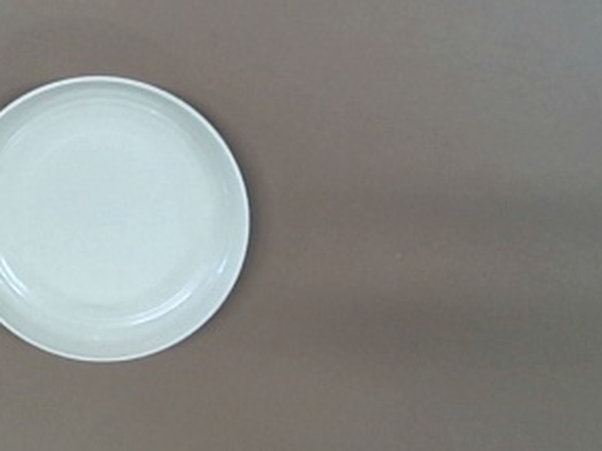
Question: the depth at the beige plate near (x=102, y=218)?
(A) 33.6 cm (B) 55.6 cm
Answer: B

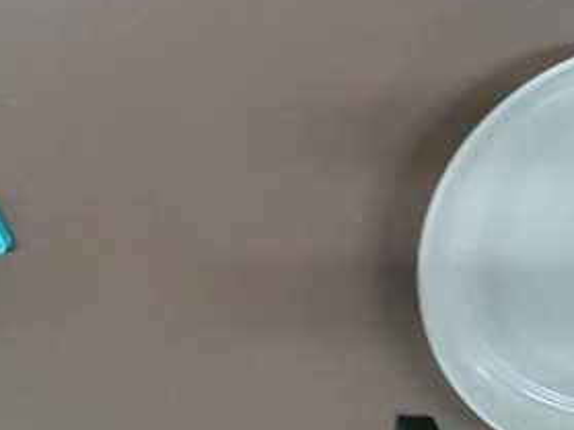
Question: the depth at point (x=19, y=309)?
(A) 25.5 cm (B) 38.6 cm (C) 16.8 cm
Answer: B

